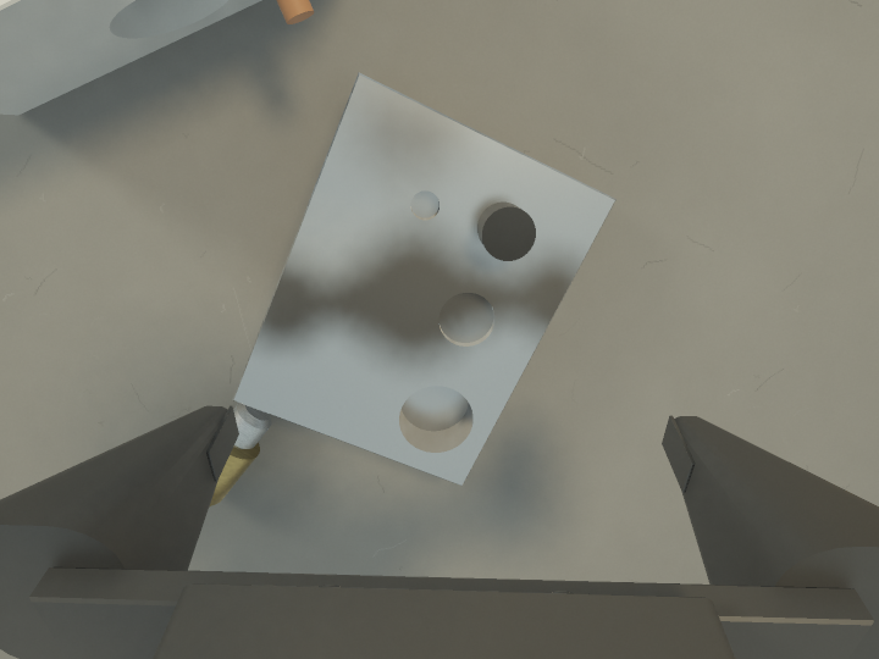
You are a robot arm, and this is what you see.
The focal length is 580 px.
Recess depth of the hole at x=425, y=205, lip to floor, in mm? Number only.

5

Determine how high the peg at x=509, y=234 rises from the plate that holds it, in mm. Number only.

12

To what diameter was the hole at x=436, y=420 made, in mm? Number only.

25

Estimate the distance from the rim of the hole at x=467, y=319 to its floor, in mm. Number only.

3

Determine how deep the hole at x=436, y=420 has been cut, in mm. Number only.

15

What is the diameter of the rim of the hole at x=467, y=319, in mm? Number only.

18

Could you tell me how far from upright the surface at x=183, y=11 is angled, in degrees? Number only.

83

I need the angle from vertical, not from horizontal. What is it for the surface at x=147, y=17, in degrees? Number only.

48

